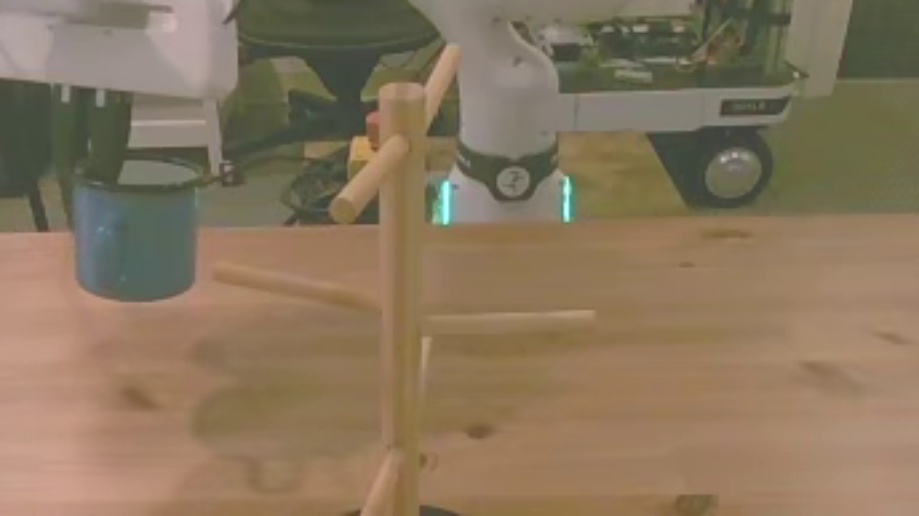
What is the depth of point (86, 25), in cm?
67.0
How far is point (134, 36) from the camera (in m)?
0.66
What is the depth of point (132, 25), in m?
0.66
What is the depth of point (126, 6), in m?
0.66
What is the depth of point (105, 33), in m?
0.67
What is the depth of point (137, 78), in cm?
66.1
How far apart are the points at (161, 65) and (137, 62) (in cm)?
1.8
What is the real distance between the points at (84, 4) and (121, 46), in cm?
4.1
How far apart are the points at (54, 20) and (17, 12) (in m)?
0.03
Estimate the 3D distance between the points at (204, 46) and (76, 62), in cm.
9.5
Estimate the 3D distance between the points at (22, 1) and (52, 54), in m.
0.04
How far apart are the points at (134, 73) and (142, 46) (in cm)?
1.7
